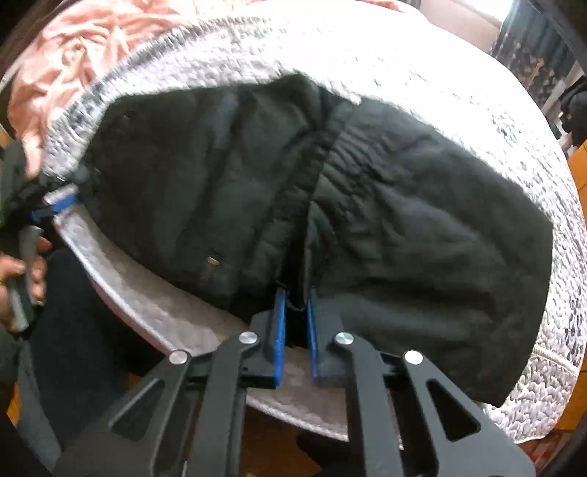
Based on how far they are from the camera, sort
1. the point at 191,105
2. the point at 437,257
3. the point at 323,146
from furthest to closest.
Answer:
the point at 191,105, the point at 323,146, the point at 437,257

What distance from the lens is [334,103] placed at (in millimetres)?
182

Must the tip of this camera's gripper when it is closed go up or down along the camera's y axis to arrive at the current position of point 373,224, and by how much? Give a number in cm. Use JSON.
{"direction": "up", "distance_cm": 4.7}

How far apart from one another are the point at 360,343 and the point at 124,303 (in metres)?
0.231

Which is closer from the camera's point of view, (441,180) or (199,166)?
(441,180)

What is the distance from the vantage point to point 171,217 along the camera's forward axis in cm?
16.3

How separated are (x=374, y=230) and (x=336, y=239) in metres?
0.026

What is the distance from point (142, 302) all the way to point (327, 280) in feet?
0.593

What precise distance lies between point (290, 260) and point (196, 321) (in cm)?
10.7

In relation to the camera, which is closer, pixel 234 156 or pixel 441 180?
pixel 441 180

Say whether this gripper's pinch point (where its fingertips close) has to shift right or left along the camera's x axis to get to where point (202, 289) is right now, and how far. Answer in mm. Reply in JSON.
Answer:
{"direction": "left", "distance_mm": 68}

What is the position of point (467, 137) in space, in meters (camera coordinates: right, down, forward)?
(0.254, -0.151, 0.231)

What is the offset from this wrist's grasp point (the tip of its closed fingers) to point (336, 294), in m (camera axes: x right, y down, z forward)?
(0.027, -0.001, 0.016)

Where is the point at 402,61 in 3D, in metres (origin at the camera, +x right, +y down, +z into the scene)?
(0.218, -0.363, 0.307)

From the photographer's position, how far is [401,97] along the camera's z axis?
0.832 feet

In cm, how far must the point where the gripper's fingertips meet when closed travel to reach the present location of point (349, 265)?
4.4

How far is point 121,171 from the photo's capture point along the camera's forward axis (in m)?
0.180

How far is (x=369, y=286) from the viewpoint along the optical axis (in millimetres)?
143

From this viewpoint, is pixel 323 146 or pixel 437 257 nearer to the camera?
pixel 437 257

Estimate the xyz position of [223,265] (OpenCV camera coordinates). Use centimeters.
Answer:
(-4.9, 1.7, 15.2)

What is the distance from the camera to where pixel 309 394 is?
0.155 meters

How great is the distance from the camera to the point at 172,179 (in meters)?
0.170

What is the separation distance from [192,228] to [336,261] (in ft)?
0.358

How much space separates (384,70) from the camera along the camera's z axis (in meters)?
0.284

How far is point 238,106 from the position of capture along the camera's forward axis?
0.188m

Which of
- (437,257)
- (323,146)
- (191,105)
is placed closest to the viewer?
(437,257)

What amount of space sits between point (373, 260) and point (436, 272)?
0.157 ft
